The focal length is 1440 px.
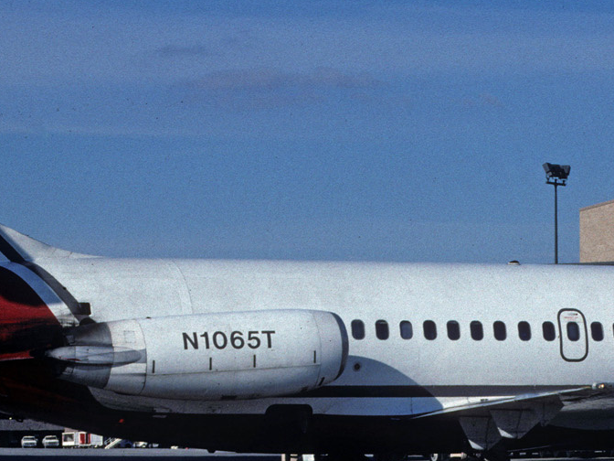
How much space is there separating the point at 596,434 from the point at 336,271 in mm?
5473

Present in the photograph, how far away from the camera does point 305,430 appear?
24308mm

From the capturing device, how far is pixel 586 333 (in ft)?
86.6

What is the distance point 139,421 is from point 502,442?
6.35m

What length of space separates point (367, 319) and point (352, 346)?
0.58m

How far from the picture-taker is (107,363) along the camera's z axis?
22303 mm

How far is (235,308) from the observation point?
79.6 ft

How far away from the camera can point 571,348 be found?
26.2 metres

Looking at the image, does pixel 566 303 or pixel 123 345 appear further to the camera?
pixel 566 303

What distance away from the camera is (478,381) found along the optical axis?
25.5m

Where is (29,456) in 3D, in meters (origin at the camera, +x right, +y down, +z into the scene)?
(-12.09, 9.86, 62.28)

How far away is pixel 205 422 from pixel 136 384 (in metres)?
1.70

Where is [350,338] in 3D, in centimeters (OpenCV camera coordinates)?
(74, 186, 2475)

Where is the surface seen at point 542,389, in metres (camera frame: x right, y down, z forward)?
(4.23, 2.85, 25.92)

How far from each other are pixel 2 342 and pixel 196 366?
120 inches

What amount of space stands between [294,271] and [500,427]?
447cm

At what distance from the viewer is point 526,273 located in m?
27.0

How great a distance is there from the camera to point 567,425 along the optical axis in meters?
24.8

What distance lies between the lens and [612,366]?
86.7ft
